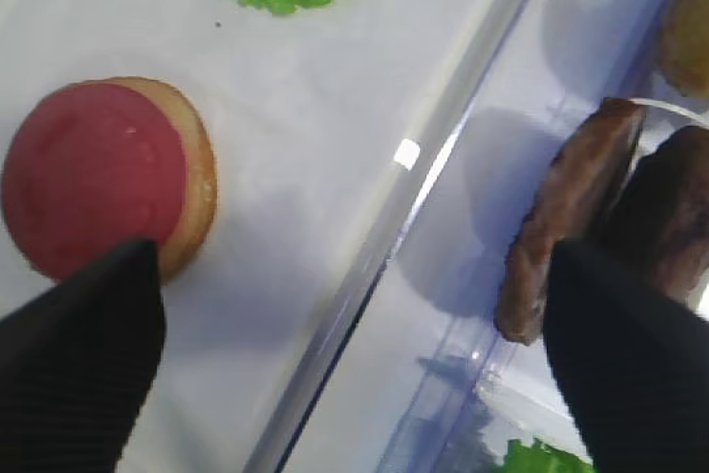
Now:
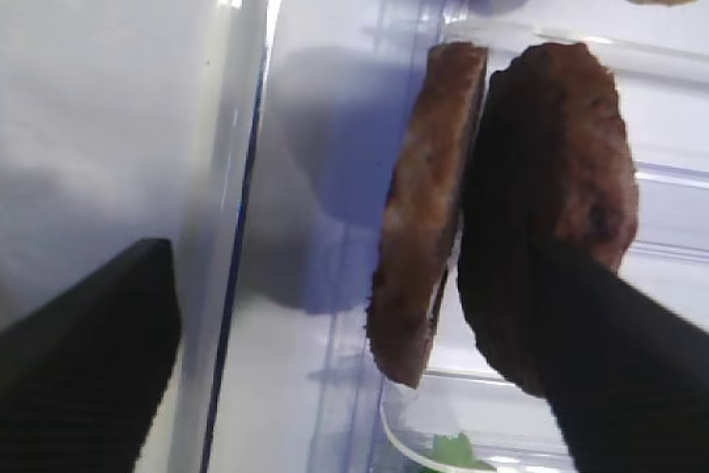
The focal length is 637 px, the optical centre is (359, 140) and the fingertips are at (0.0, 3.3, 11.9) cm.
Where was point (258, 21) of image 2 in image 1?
[476, 71]
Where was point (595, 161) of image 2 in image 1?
[708, 184]
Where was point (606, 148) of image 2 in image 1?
out of view
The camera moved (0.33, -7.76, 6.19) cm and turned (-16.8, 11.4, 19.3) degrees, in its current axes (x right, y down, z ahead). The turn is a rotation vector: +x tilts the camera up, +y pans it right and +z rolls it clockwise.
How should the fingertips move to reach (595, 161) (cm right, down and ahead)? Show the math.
Match in image 1: (708, 184)
Lens distortion: small
Corrected for the turn = (708, 184) rotated by (16.8, -11.4, -19.3) degrees = (535, -93)
Parallax in y = -93 - 161 = -254 px
Pixels from centre = -93 - 140 = -233 px
Depth = (focal length · move down - pixels from centre · move ahead) / parallax = (637 · (-7.76) - (-233) · 6.19) / (-254) = (-4943.12 - (-1442.27)) / (-254) = -3500.85 / (-254) = 13.8 cm
Right of the camera = (x - centre x) · depth / focal length = (595 - 359) · 13.8 / 637 = 5.1 cm
Down from the camera = (y - centre y) · depth / focal length = (161 - 140) · 13.8 / 637 = 0.5 cm
Offset = (right, down, depth) - fingertips = (5.1, 0.5, 13.8) - (0.0, 3.3, 11.9) = (5.1, -2.8, 1.9) cm
If I closed now, would that point be between the fingertips? no
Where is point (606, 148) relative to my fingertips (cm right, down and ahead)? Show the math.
Match in image 1: out of view, so can't triangulate
Estimated depth ≈ 14.0 cm
Right of the camera = (x - centre x) · depth / focal length = (606 - 359) · 14.0 / 637 = 5.4 cm
Down from the camera = (y - centre y) · depth / focal length = (148 - 140) · 14.0 / 637 = 0.2 cm
Offset = (right, down, depth) - fingertips = (5.4, 0.2, 14.0) - (0.0, 3.3, 11.9) = (5.4, -3.1, 2.1) cm
If I closed now, would that point be between the fingertips? no
